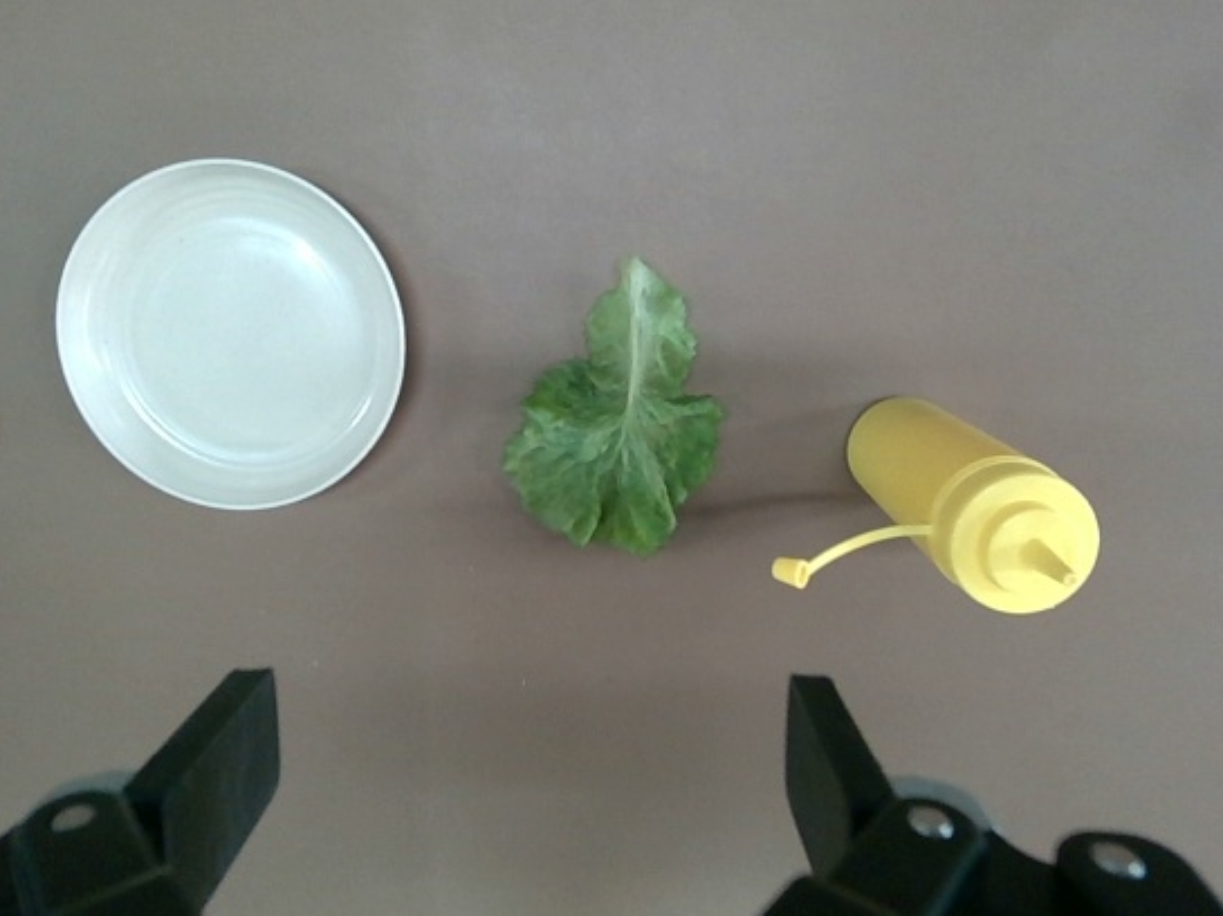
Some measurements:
Input: To get to the green lettuce leaf, must the yellow squeeze bottle move right or left in the picture?
(A) left (B) right
Output: (A) left
Input: Is the green lettuce leaf narrow enough to fit in the gripper, which opens to 6.2 centimeters?
(A) No (B) Yes
Output: (A) No
